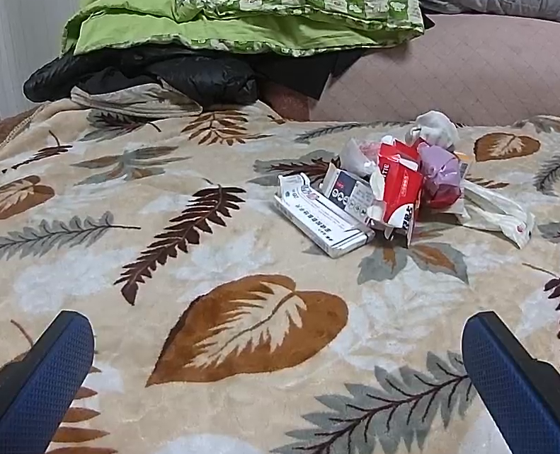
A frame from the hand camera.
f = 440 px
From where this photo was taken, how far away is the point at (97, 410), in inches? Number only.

10.3

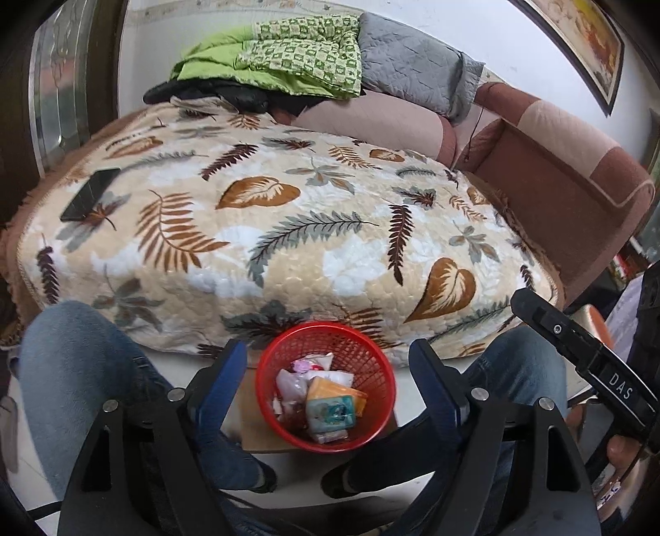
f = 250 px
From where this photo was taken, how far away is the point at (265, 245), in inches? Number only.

13.7

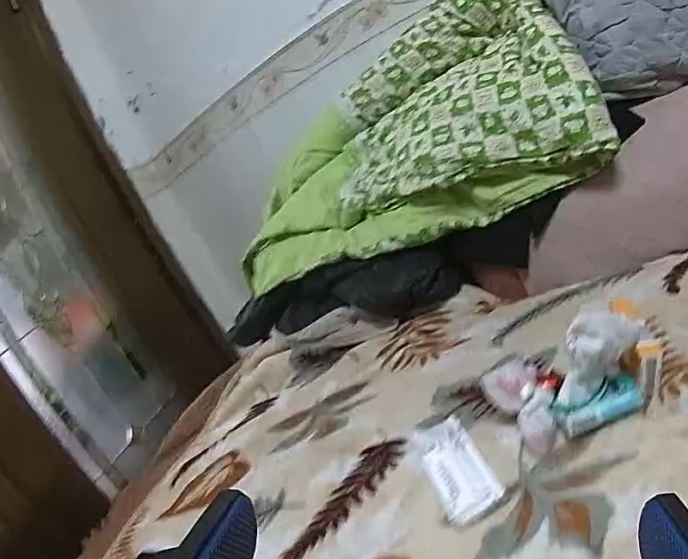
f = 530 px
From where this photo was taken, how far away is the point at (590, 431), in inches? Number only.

16.6

